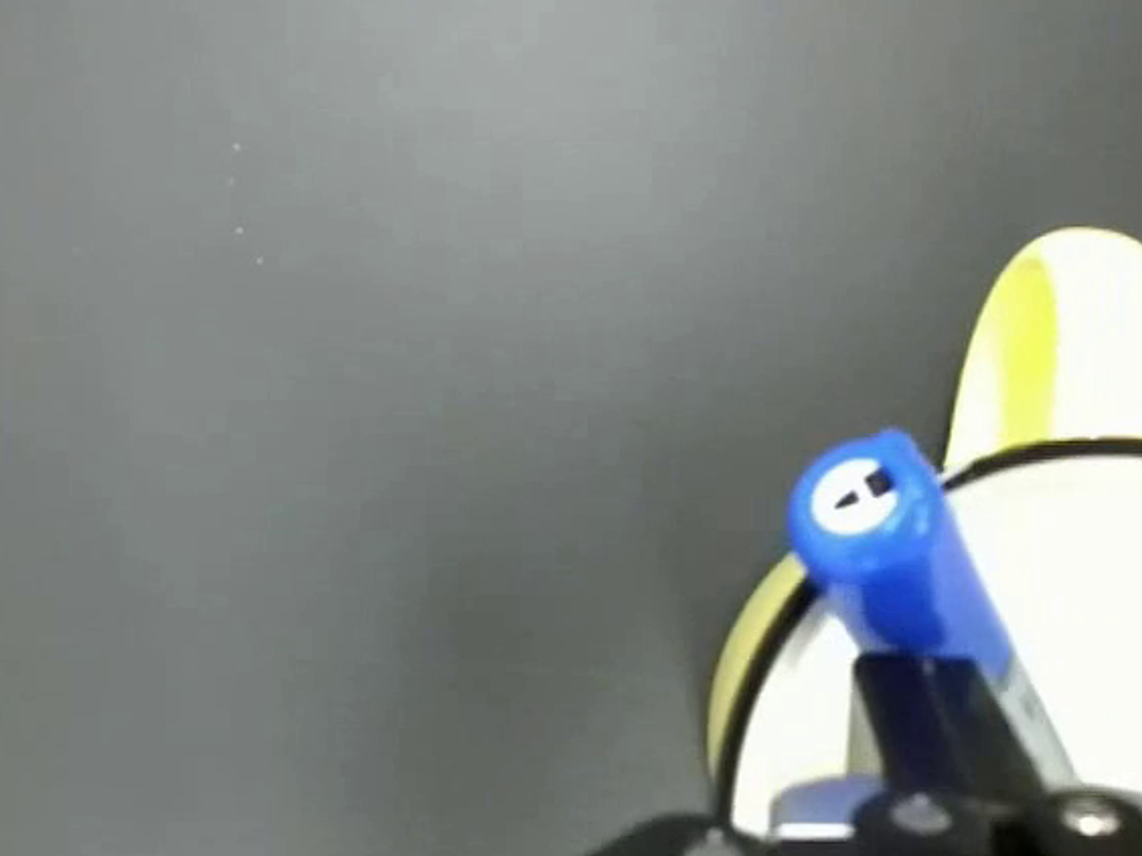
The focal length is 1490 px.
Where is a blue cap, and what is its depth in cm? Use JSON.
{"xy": [871, 531], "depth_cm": 16.5}
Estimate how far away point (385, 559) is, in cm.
26.8
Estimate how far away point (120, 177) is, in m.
0.263
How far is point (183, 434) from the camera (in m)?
0.266
